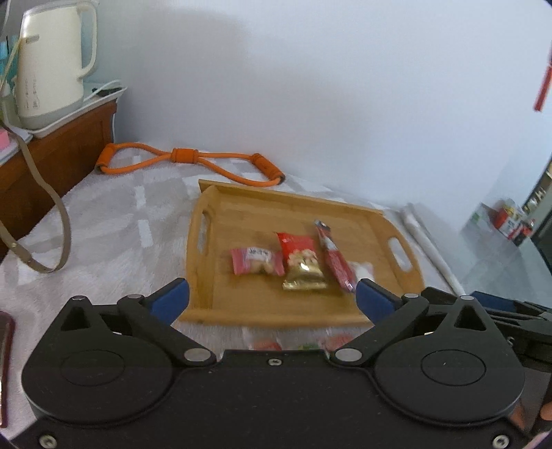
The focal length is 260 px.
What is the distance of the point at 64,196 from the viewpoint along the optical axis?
0.381 meters

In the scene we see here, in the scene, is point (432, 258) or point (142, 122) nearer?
point (432, 258)

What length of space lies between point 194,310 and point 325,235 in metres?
0.238

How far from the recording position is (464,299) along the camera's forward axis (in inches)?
3.15

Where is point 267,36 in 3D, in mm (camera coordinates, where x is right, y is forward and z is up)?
(-17, 443, 382)

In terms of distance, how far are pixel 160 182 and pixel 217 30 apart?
35.1cm

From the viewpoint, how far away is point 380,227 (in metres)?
0.483

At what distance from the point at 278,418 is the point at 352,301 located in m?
0.327

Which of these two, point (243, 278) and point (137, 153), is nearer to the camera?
point (243, 278)

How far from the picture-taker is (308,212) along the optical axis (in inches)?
18.58

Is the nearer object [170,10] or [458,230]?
[170,10]

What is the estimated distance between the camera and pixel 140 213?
1.235 feet

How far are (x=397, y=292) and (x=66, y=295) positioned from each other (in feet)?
1.599

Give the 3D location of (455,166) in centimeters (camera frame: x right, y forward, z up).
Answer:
(47.2, 54.9, 13.6)

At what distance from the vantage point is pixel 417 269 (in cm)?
38.4

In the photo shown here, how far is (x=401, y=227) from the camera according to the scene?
559 mm

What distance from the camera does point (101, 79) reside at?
511 mm

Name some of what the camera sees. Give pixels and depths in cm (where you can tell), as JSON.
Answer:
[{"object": "bamboo serving tray", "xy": [241, 311], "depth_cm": 28.7}, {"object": "cream electric kettle", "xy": [51, 65]}]
